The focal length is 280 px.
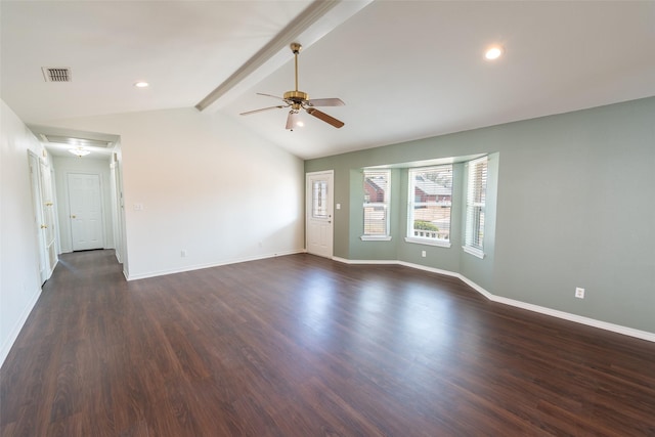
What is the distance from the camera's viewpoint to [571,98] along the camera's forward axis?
2.95 m

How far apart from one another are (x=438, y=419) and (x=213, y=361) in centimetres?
183

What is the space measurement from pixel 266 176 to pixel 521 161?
4746 mm

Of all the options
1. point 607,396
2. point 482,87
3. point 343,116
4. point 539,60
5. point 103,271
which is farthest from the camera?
point 103,271

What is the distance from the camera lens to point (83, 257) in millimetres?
6543

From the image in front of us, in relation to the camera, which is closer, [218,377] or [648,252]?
[218,377]

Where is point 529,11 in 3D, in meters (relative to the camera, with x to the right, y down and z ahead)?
(1.50, -1.54, 2.05)

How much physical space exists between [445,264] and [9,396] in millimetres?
5453

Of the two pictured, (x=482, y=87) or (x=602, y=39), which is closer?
(x=602, y=39)

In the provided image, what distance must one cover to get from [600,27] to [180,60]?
3.68 meters

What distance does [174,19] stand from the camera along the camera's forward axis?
2.12 meters

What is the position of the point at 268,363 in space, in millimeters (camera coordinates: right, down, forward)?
(-510, 1259, 2395)

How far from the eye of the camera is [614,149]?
2.94 metres

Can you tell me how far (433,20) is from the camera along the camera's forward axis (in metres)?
2.29

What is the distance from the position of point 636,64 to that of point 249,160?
5.63 metres

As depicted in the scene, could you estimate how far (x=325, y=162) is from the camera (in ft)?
21.2

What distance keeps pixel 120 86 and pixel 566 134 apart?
5.20 metres

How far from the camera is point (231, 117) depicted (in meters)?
5.56

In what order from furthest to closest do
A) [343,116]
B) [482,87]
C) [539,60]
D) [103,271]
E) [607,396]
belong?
[103,271]
[343,116]
[482,87]
[539,60]
[607,396]

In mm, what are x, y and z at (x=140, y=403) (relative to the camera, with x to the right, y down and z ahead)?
(-1305, 1294, 1931)

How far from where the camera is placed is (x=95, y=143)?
5141 mm

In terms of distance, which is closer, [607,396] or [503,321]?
[607,396]

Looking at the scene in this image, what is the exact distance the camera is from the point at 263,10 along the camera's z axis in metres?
2.25
